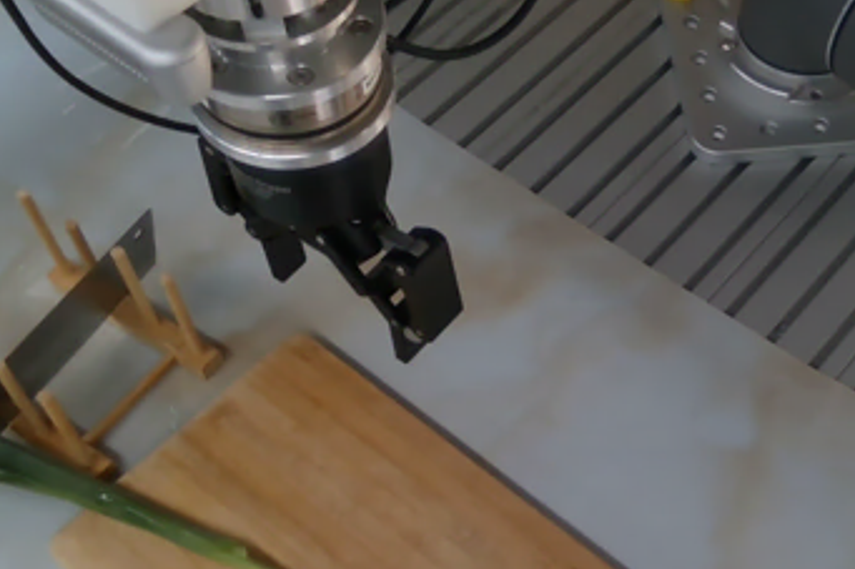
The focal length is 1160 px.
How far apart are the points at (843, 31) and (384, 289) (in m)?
0.508
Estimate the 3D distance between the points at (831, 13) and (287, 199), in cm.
55.9
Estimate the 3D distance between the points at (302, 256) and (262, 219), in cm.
7.0
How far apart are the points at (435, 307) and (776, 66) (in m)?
0.539
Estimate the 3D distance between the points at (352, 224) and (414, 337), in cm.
8.1
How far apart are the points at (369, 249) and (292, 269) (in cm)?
12.1
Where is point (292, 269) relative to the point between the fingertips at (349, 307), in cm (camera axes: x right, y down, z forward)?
-3.5, -2.2, 1.1
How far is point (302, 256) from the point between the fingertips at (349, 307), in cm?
4.4
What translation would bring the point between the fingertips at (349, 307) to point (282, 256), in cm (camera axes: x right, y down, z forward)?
-3.7, -2.8, -0.3
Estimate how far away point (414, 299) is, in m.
0.557
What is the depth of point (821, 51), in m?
0.937
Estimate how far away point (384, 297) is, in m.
0.580
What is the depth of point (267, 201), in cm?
52.2
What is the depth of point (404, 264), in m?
0.539
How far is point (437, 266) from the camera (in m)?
0.557
